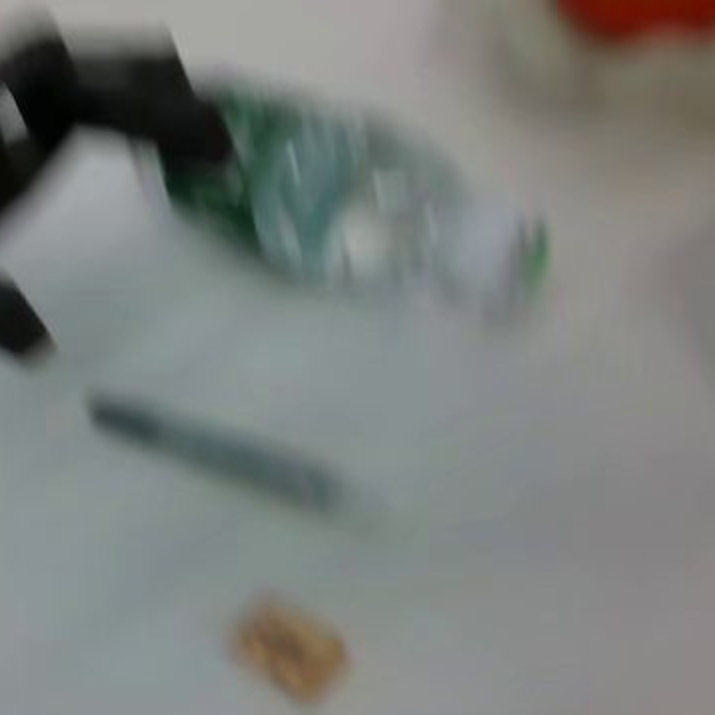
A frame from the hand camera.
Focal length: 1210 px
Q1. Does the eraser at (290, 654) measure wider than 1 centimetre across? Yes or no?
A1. yes

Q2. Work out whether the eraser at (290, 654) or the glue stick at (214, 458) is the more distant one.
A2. the glue stick

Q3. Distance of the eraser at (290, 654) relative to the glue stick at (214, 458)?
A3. 8.9 centimetres

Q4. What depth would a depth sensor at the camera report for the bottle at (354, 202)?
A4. 38.9 centimetres

